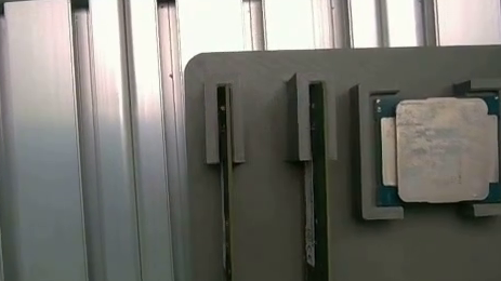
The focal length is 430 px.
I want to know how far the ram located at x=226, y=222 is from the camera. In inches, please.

7.0in

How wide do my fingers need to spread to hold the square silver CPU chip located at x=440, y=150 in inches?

1.7in

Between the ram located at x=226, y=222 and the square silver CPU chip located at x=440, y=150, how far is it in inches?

3.7in

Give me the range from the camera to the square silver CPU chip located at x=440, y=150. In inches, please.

6.8in

